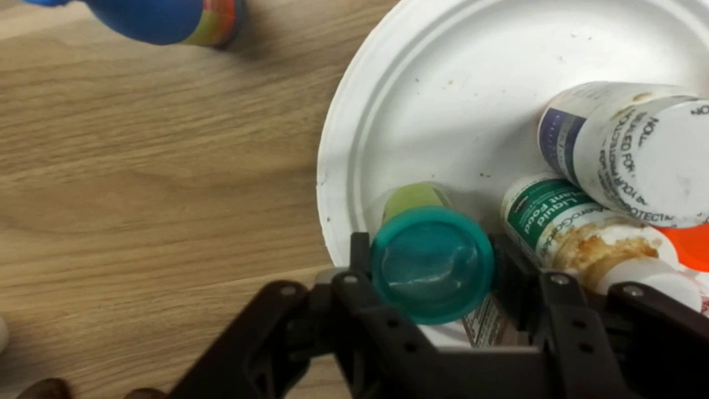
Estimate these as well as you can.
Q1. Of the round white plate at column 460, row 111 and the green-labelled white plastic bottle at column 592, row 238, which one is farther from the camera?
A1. the round white plate

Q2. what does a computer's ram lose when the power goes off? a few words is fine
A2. the data stored in it

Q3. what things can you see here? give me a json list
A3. ["plate", "container with a lid", "plastic bottles", "wooden surface", "black gripper", "blue object at the top edge", "orange object at the right edge"]

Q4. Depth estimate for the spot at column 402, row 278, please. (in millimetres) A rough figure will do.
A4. 174 mm

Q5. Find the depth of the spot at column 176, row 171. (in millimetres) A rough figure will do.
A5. 220 mm

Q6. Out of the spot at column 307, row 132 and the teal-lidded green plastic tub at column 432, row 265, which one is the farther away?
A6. the spot at column 307, row 132

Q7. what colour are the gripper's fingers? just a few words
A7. they're black

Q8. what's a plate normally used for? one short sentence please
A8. it's normally used for serving or holding food.

